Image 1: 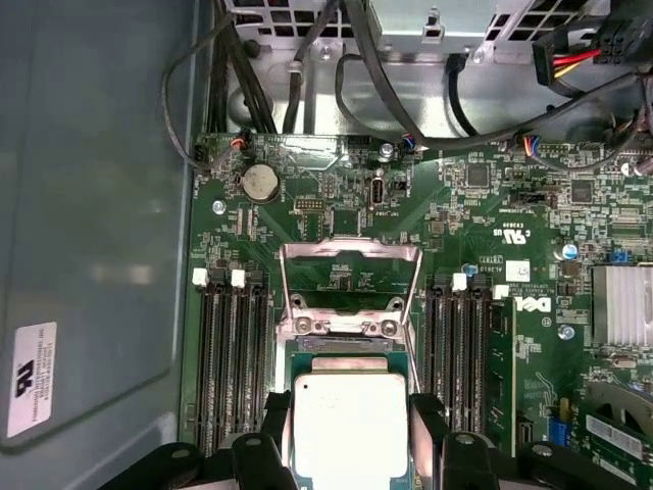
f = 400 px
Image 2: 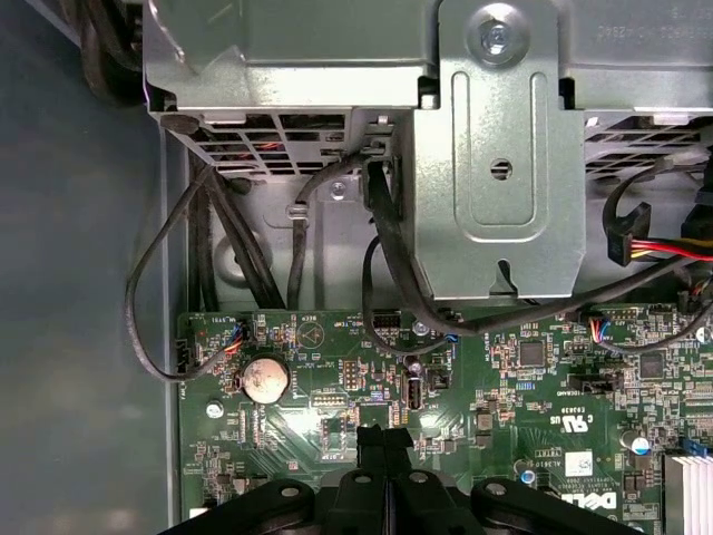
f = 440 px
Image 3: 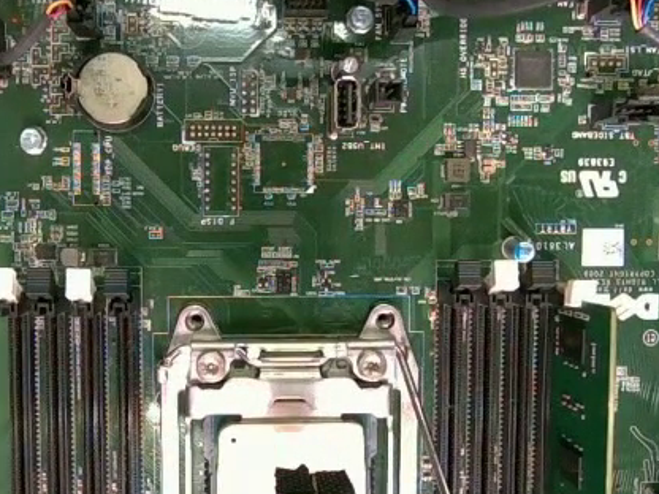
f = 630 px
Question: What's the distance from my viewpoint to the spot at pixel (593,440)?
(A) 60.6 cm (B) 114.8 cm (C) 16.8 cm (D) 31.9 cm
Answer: C

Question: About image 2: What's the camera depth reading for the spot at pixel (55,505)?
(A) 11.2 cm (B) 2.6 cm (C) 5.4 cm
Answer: A

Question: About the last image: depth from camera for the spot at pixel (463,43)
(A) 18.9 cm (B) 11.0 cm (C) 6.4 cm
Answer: A

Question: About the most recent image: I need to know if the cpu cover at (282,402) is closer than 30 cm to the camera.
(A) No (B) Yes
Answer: B

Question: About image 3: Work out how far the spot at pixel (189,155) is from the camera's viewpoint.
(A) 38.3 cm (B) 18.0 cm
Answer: B

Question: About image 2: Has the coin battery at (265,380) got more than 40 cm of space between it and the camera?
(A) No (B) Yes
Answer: A

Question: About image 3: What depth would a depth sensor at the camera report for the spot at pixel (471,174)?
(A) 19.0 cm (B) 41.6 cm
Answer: A

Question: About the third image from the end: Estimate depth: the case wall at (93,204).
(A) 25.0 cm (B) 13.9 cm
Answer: B

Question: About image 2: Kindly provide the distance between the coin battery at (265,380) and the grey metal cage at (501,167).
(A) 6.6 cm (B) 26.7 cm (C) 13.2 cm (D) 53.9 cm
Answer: C

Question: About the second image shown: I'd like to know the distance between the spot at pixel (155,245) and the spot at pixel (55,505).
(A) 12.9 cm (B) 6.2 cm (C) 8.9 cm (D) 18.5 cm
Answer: C

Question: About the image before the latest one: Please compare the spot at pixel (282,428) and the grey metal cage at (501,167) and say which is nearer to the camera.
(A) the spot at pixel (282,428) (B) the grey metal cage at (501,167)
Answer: B

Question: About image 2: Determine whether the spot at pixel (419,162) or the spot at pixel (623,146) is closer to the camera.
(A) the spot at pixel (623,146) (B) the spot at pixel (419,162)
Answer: B

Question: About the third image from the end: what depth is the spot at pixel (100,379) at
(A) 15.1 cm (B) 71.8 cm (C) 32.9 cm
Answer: A

